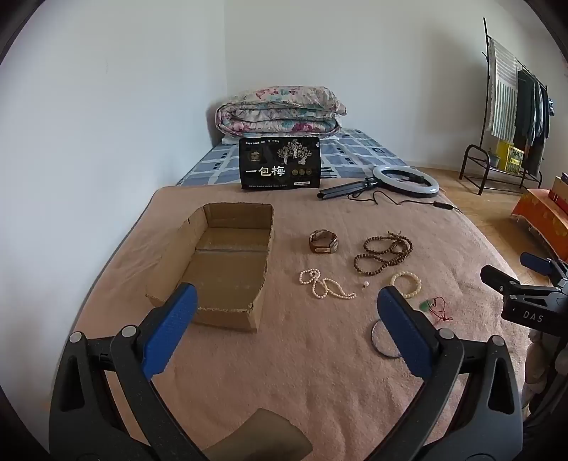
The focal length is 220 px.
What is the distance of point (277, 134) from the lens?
1188mm

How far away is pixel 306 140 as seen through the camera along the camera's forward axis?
60.3cm

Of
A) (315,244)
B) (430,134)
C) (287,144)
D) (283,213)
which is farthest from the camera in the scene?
(430,134)

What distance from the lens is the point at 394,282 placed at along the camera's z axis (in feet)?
1.118

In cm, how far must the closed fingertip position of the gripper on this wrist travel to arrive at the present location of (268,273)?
25.4

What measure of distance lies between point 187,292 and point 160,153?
74.1 cm

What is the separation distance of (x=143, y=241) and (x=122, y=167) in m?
0.219

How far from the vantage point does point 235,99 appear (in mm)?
1045

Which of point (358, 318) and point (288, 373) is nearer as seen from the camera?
point (288, 373)

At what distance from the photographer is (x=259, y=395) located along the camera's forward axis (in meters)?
0.205

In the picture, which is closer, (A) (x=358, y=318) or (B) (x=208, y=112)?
(A) (x=358, y=318)

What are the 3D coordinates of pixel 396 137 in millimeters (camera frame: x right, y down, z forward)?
(978, -753, 1631)

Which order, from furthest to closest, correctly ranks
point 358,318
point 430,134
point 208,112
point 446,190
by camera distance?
point 430,134 > point 446,190 > point 208,112 > point 358,318

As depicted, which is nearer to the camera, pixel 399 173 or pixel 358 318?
pixel 358 318

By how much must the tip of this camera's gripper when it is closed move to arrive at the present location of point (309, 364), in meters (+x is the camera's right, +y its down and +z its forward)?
(0.032, 0.148, 0.109)

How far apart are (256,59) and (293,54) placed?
271 mm

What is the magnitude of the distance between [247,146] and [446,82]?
2029 mm

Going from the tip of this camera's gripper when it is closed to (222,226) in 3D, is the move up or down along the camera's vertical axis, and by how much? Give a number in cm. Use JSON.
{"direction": "up", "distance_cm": 2.7}

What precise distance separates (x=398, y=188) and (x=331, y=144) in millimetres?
620

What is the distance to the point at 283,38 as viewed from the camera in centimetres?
119.1

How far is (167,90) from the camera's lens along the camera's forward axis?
2.073 ft

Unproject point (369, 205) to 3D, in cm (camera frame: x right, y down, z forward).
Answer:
(22.9, -4.7, 56.0)

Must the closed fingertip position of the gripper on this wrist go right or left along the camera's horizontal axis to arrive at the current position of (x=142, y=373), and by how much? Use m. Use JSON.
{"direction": "left", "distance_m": 0.045}

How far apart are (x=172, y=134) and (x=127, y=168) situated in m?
0.311

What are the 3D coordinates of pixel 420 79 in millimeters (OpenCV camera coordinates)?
(1172, -1236, 1308)

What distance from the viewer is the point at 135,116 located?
481 millimetres

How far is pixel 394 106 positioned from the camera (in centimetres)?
147.8
